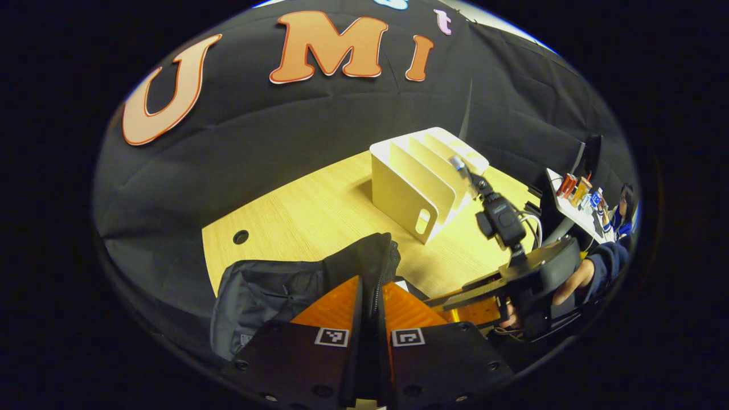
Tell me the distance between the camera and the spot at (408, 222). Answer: 45.5 cm, roughly.
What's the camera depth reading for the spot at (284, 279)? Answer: I'd say 30.4 cm.
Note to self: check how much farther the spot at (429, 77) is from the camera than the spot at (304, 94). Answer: My estimate is 15.9 cm.
